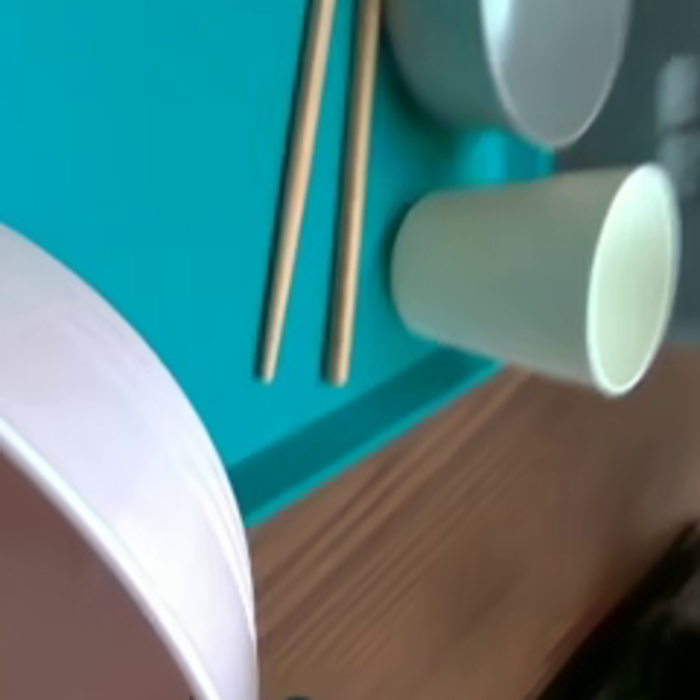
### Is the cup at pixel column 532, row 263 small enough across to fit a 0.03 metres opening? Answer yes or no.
No.

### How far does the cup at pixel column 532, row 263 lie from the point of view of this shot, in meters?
0.312

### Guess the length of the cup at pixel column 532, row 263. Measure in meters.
0.100

